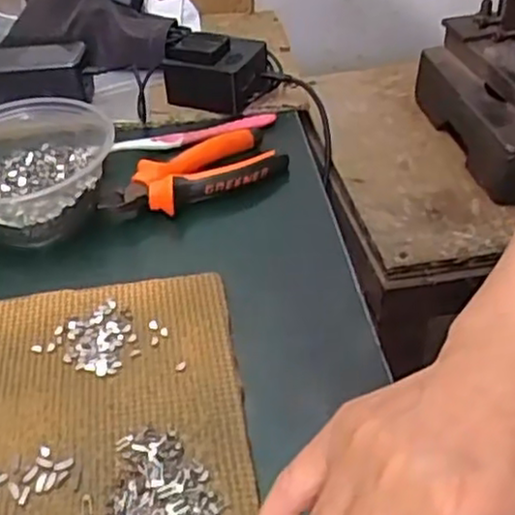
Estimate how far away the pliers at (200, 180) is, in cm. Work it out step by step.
Edge pixels: (110, 214), (271, 149)
Physical size parallel to the image plane ≈ 13.8 cm
Size in pixels = √((271 − 110)² + (214 − 149)²) = 174 px
Focal length ≈ 700 px
Depth = focal length × physical size / size in pixels = 700 × 13.8 / 174 = 55.5 cm
